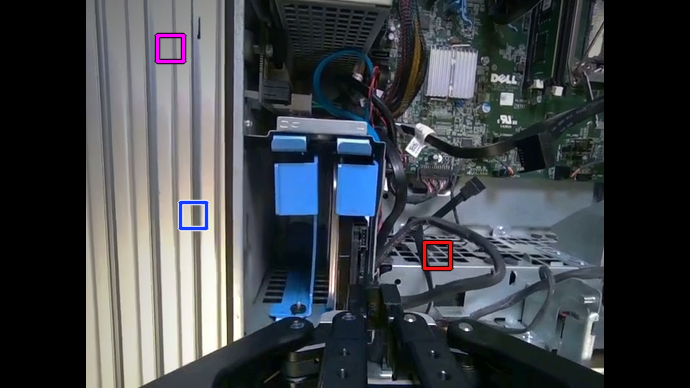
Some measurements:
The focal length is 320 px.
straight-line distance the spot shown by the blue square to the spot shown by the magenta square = 15.4cm.
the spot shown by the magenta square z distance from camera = 28.5cm.
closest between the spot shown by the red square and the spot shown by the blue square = The spot shown by the red square.
